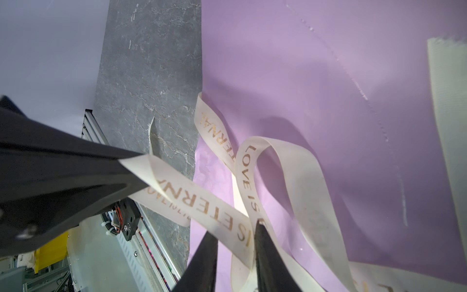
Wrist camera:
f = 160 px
In this wrist-cam shot, is the lilac paper seen at (317, 77) on the left or the right side of the fingers? right
How far from the tips of my gripper is the cream lettered ribbon seen at (229, 222), in centimetres? Digits only. 0.7
Wrist camera view: which way, up or down, to aim the gripper at the lilac paper seen at (317, 77)? up
